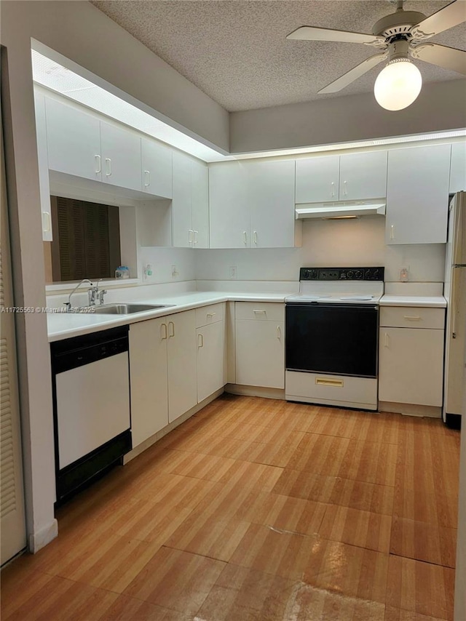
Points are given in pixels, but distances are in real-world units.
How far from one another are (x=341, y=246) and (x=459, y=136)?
133 centimetres

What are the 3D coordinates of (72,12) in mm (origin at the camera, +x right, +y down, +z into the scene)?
(-740, -1375, 1972)

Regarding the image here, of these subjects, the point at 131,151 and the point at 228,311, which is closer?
the point at 131,151

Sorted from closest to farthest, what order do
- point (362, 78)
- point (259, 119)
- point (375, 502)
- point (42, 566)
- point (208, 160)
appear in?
point (42, 566)
point (375, 502)
point (362, 78)
point (259, 119)
point (208, 160)

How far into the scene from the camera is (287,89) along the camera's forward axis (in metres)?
3.11

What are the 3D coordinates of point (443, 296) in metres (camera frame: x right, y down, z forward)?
(1.87, -0.13, 3.80)

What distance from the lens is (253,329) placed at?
13.0 feet

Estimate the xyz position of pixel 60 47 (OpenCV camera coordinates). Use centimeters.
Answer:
(-77, -118, 191)

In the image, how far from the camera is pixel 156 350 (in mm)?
2906

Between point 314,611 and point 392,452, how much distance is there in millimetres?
1519

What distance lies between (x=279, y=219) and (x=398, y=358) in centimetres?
168

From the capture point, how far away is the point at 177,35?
2355 mm

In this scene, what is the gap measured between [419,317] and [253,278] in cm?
178

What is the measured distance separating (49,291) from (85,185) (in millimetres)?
814

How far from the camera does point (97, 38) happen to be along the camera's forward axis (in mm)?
2133

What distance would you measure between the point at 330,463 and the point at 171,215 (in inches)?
93.4

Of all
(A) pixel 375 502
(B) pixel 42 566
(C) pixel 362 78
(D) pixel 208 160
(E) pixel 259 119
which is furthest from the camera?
(D) pixel 208 160

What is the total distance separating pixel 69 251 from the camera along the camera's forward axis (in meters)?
3.16

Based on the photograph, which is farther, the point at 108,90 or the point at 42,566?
the point at 108,90

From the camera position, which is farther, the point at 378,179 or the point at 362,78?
the point at 378,179

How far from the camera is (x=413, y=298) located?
11.9 feet

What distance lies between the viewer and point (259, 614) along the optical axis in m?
1.57

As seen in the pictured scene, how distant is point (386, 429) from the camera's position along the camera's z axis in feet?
10.7
